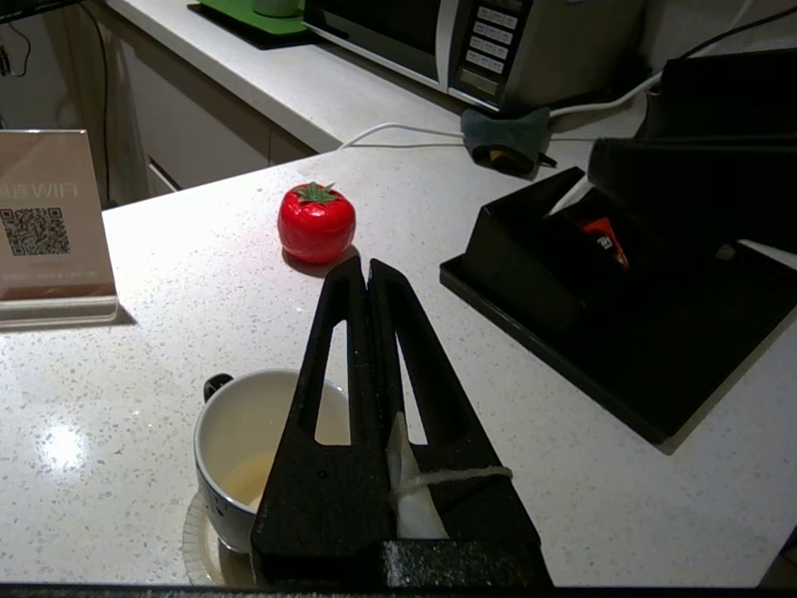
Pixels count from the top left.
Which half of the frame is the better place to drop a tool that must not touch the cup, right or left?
Right
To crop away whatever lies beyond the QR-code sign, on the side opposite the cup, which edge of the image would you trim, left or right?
Left
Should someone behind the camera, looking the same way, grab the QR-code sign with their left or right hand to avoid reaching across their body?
Left
